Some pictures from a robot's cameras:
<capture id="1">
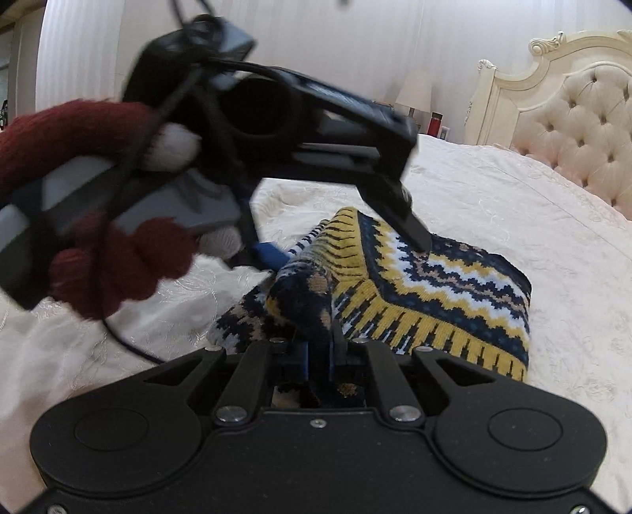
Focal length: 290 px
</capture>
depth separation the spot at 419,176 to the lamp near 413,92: 756 mm
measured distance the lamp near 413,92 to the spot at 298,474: 1637 mm
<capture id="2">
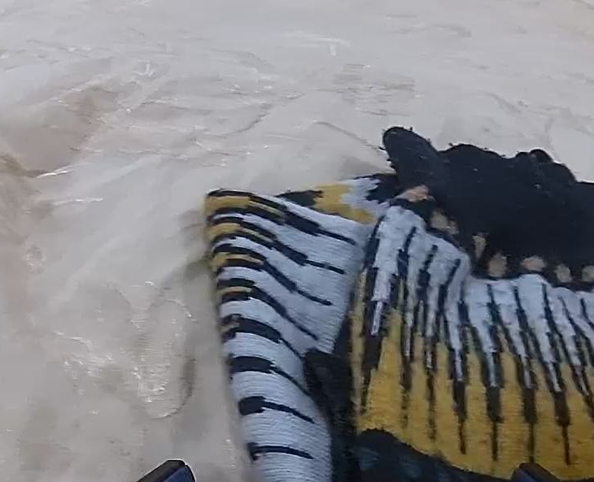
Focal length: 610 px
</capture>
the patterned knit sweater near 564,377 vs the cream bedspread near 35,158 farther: The cream bedspread
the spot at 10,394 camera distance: 140 mm
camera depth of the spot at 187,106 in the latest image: 275 mm
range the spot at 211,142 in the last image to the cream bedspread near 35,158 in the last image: 75 mm
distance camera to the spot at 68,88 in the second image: 261 mm
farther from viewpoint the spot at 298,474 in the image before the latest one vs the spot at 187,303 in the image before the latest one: The spot at 187,303 in the image before the latest one
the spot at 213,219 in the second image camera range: 204 mm
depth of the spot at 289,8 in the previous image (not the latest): 951 mm
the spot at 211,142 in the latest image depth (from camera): 255 mm
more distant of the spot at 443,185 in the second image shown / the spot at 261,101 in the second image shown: The spot at 261,101 in the second image shown
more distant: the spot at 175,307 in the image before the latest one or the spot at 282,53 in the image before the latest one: The spot at 282,53 in the image before the latest one
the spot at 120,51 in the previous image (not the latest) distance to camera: 772 mm
